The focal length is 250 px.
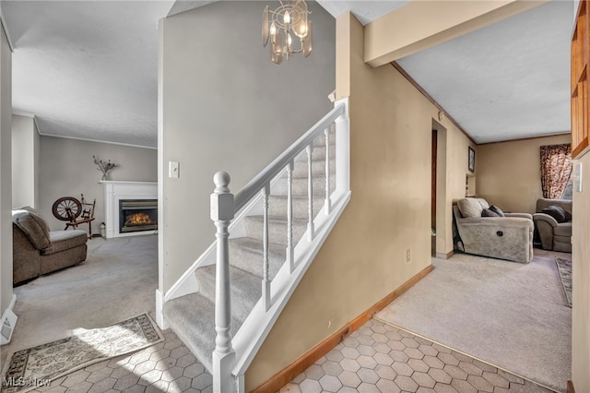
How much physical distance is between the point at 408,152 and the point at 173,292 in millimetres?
2446

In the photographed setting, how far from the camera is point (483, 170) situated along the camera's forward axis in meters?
5.91

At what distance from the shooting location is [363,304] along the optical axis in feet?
6.30

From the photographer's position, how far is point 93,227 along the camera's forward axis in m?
5.92

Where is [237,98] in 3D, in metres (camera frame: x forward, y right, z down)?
(2.27, -0.52, -0.89)

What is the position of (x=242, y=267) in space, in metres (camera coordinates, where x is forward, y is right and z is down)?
(1.80, -0.37, 0.51)

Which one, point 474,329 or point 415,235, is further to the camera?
point 415,235

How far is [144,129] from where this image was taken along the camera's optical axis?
5199mm

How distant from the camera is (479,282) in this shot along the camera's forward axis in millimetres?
2777

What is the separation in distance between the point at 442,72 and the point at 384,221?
160 centimetres

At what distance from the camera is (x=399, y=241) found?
239 cm

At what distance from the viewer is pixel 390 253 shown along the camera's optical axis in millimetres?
2242

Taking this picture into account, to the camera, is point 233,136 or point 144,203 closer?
point 233,136

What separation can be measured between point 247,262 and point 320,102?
7.81 feet

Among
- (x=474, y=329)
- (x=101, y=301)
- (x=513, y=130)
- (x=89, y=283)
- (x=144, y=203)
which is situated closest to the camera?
(x=474, y=329)

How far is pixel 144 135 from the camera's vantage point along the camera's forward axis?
5.62 m

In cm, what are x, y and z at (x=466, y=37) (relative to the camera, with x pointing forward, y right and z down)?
(190, 131, -121)

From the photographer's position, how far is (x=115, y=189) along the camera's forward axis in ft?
19.6

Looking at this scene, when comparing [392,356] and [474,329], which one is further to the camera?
[474,329]

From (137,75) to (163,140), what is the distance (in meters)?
1.71

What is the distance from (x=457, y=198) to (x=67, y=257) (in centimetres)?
582

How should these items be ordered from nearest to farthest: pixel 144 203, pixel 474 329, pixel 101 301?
1. pixel 474 329
2. pixel 101 301
3. pixel 144 203

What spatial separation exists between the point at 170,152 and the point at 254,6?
1.75 m
